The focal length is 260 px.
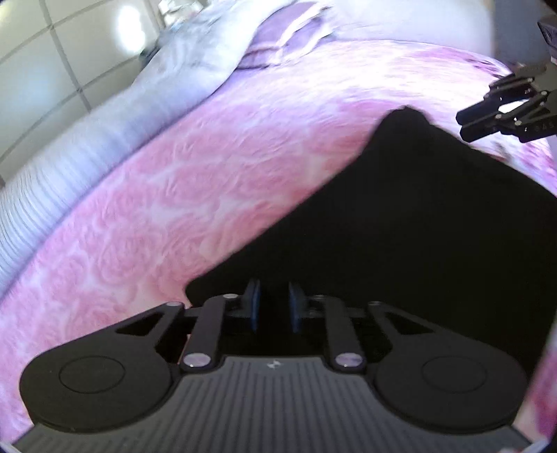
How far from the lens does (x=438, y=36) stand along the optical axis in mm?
630

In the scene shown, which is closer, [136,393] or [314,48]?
[136,393]

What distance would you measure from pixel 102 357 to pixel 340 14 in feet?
4.022

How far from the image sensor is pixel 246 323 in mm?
93

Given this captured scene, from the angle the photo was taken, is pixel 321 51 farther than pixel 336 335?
Yes

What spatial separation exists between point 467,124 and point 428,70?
0.389 meters

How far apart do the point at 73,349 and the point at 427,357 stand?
0.098 metres

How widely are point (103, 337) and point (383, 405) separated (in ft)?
0.252

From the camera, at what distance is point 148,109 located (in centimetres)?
57.5

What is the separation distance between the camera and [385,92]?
0.415 metres

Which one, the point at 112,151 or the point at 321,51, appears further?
the point at 321,51

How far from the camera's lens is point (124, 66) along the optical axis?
1.374 meters

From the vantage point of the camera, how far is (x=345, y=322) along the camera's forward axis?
78 millimetres

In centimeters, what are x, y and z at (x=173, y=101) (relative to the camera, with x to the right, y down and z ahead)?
(-27.2, -33.2, 60.7)

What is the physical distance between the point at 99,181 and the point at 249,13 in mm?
687

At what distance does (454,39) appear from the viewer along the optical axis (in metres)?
0.598

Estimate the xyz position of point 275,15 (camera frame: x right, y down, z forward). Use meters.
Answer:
(0.001, -0.733, 0.697)

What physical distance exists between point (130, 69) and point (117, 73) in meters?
0.099

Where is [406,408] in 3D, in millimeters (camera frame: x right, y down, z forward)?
(28, 39, 40)

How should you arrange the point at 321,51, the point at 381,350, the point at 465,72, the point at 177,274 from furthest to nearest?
the point at 321,51 > the point at 465,72 > the point at 177,274 > the point at 381,350

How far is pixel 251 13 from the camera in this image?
0.642 meters

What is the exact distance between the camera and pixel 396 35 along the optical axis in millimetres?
730

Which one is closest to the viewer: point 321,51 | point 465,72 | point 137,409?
point 137,409
